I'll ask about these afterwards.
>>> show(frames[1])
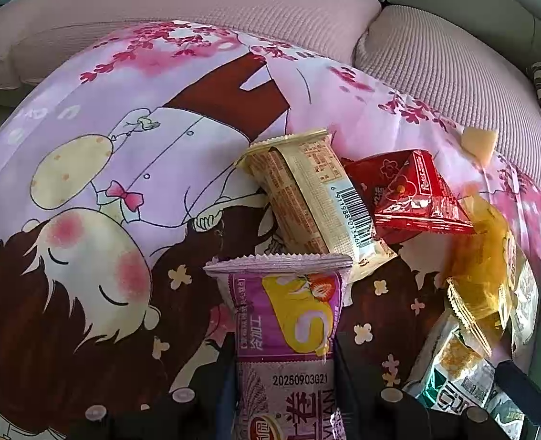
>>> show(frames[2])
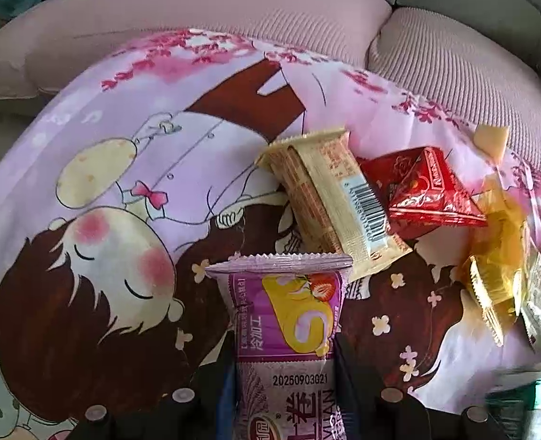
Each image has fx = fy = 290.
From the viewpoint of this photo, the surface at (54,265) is 14.9 cm away.
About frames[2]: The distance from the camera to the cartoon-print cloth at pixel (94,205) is 16.9 cm.
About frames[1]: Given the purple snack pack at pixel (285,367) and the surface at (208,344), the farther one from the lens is the surface at (208,344).
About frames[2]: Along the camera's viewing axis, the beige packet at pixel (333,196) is 15.1 cm out.
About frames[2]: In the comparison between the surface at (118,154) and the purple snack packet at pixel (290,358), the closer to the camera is the purple snack packet at pixel (290,358).
